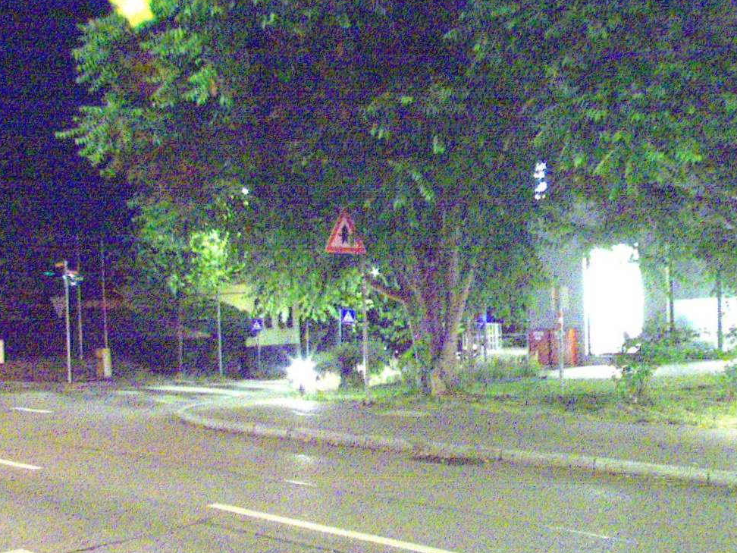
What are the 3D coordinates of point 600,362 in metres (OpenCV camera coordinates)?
(7.28, 2.64, 23.54)

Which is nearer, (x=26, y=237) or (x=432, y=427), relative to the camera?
(x=432, y=427)

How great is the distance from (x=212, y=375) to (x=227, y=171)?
27681mm

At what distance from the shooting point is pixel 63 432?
37.9ft

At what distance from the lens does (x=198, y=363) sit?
3843 cm

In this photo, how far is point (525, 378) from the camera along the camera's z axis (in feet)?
62.4

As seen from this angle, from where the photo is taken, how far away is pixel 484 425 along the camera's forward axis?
980 centimetres

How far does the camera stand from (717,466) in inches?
271

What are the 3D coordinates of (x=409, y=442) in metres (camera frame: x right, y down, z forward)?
(0.49, 1.94, 9.00)

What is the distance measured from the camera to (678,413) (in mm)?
10291

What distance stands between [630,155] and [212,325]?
33.3 m

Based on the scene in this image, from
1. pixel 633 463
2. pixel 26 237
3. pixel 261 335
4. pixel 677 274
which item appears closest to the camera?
pixel 633 463

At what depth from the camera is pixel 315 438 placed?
393 inches

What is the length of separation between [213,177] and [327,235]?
2.15m

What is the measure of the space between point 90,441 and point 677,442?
7711mm

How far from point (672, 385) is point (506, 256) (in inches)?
221

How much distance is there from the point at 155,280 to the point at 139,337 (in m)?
9.20

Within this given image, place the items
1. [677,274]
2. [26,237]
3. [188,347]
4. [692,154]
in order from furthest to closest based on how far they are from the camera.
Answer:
1. [188,347]
2. [26,237]
3. [677,274]
4. [692,154]

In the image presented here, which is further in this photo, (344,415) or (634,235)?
(634,235)

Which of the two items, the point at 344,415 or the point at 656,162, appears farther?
the point at 344,415

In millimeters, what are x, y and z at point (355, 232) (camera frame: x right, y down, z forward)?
(-195, -690, 12478)

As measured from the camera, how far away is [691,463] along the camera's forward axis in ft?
23.3

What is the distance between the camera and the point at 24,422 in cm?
1313
